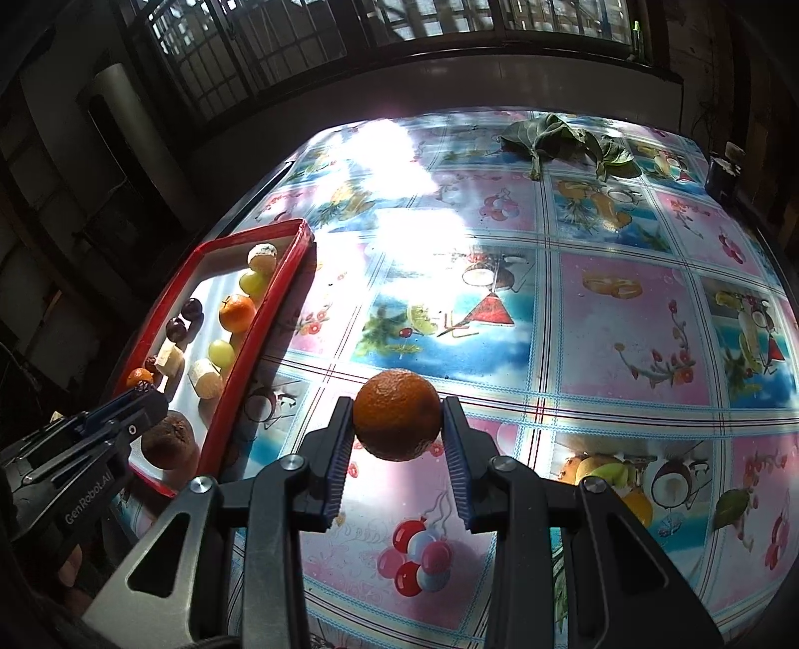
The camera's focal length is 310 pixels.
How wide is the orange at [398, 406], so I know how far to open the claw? 3.2cm
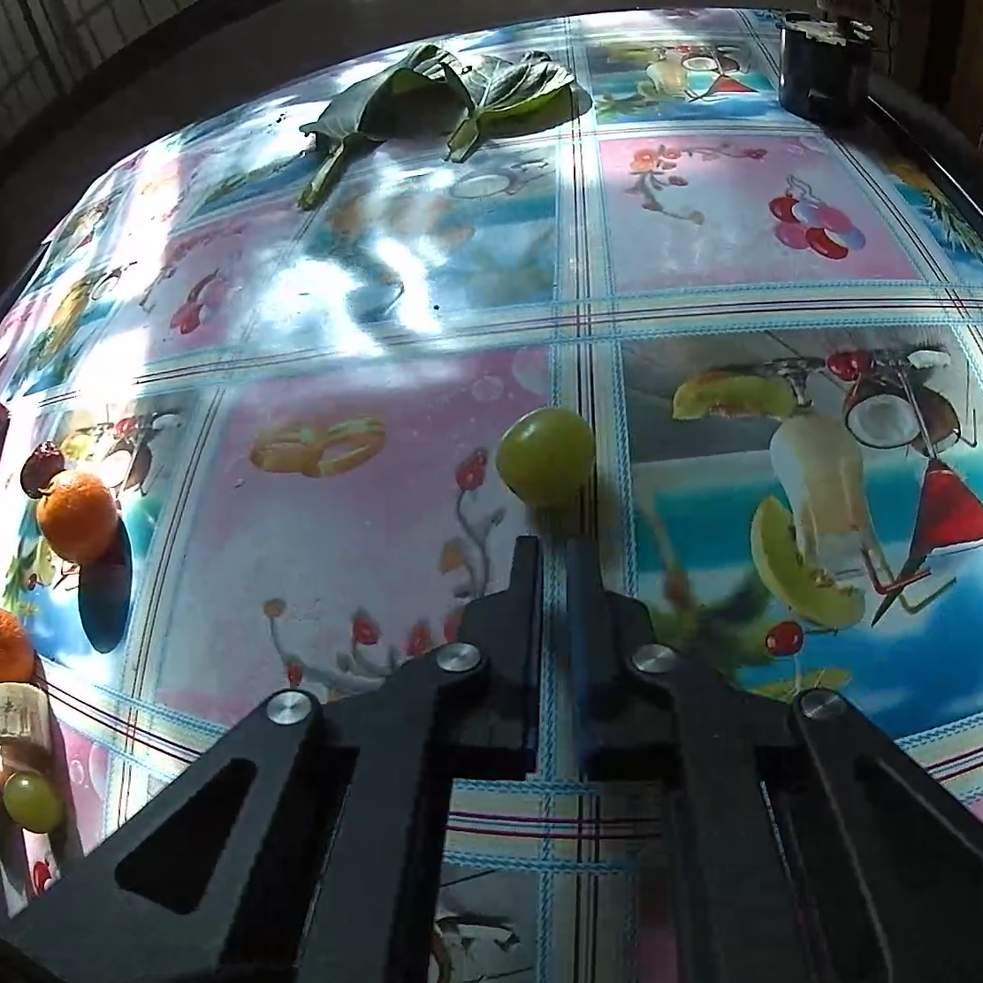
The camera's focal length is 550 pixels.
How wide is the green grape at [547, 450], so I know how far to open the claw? 2.5cm
